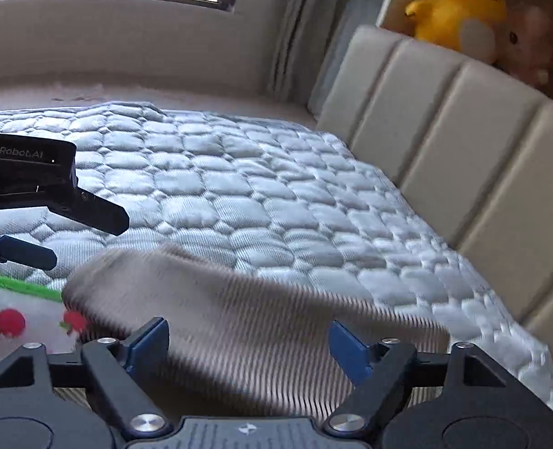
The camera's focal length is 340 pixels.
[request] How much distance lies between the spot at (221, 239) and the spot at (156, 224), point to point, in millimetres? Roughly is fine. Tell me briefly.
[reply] About 77 mm.
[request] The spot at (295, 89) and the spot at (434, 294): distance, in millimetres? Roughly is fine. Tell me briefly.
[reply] Approximately 1387 mm.
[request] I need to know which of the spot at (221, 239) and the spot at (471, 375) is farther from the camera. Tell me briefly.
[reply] The spot at (221, 239).
